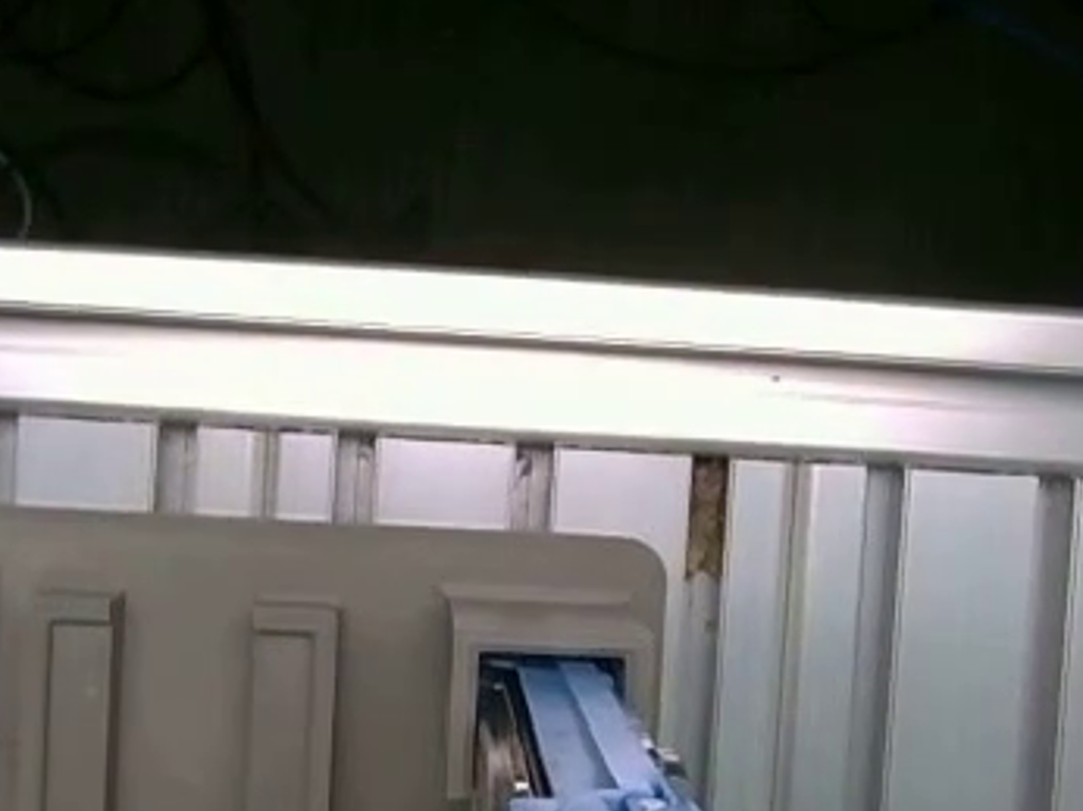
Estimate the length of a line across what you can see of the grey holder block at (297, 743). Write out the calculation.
Actual size ≈ 1.7 cm
Edges: (248, 741), (329, 745)
Size in the image = √((329 - 248)² + (745 - 741)²) = 81 px
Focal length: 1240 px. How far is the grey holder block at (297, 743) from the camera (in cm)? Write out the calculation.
Depth = focal length × actual size / size in the image = 1240 × 1.7 / 81 = 26.0 cm
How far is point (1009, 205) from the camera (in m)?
1.118
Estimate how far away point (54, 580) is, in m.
0.265
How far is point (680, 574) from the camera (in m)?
0.279
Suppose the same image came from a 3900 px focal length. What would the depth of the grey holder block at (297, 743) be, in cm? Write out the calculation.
Depth = focal length × actual size / size in the image = 3900 × 1.7 / 81 = 81.9 cm
